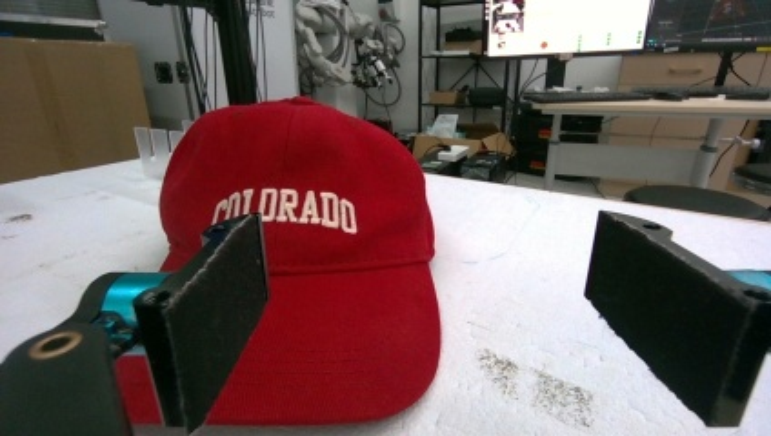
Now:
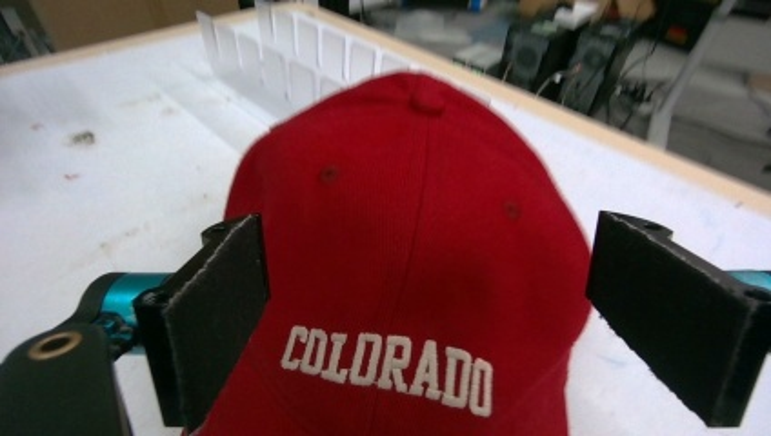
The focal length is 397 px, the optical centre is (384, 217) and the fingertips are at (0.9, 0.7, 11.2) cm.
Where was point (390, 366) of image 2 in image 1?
[284, 207]
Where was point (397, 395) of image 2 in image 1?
[291, 224]
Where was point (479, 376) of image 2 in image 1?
[345, 210]
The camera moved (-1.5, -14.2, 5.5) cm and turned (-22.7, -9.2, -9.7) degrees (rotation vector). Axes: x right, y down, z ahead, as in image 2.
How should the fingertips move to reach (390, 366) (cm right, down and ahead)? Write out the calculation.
Same point in image 1: (284, 207)
Lens distortion: small
With the camera's turn undone = (284, 207) rotated by (22.7, 9.2, 9.7) degrees = (361, 29)
Shift in y = 29 - 366 = -337 px
Pixels from centre = 29 - 217 = -188 px
Depth = (focal length × move down - pixels from centre × move ahead) / shift = (397 × (-14.2) - (-188) × 5.5) / (-337) = (-5637.4 - (-1034)) / (-337) = -4603.4 / (-337) = 13.7 cm
Right of the camera = (x - centre x) × depth / focal length = (390 - 384) × 13.7 / 397 = 0.2 cm
Down from the camera = (y - centre y) × depth / focal length = (366 - 217) × 13.7 / 397 = 5.1 cm
From the fingertips = (right, down, depth) - fingertips = (0.2, 5.1, 13.7) - (0.9, 0.7, 11.2) = (-0.7, 4.4, 2.5) cm
If I closed now, would that point be between the fingertips? no
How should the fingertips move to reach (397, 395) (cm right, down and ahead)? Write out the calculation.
Same point in image 1: (291, 224)
Lens distortion: small
With the camera's turn undone = (291, 224) rotated by (22.7, 9.2, 9.7) degrees = (366, 50)
Shift in y = 50 - 395 = -345 px
Pixels from centre = 50 - 217 = -167 px
Depth = (focal length × move down - pixels from centre × move ahead) / shift = (397 × (-14.2) - (-167) × 5.5) / (-345) = (-5637.4 - (-918.5)) / (-345) = -4718.9 / (-345) = 13.7 cm
Right of the camera = (x - centre x) × depth / focal length = (397 - 384) × 13.7 / 397 = 0.4 cm
Down from the camera = (y - centre y) × depth / focal length = (395 - 217) × 13.7 / 397 = 6.1 cm
From the fingertips = (right, down, depth) - fingertips = (0.4, 6.1, 13.7) - (0.9, 0.7, 11.2) = (-0.5, 5.4, 2.5) cm
If I closed now, would that point be between the fingertips? no
